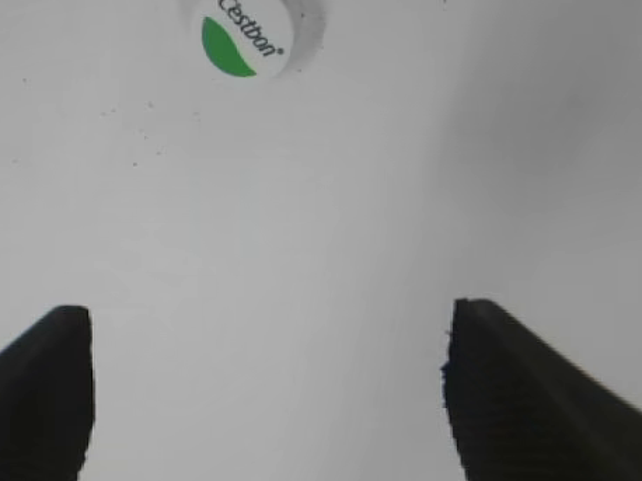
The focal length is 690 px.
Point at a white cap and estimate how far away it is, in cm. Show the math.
Position in the image: (243, 31)
Opposite edges: (192, 30), (293, 30)
Apparent size = 293 − 192 = 101 px
True size ≈ 2.9 cm
Depth = focal length × true size / apparent size = 690 × 2.9 / 101 = 19.8 cm
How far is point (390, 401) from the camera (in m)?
0.243
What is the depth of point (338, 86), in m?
0.211
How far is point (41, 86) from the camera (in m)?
0.211
